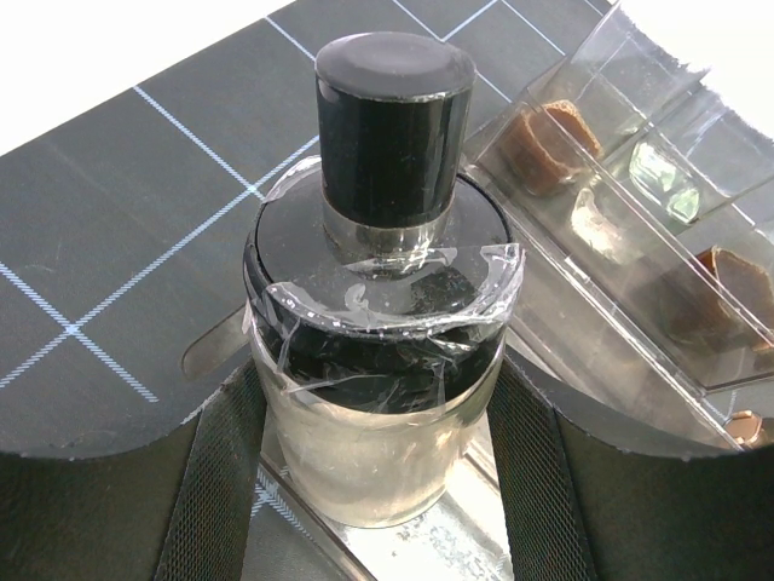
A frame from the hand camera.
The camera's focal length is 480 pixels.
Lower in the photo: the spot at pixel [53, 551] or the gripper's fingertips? The spot at pixel [53, 551].
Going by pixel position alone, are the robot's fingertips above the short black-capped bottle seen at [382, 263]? No.
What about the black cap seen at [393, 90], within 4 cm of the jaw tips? No.
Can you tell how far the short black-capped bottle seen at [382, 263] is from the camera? 9.4 cm.
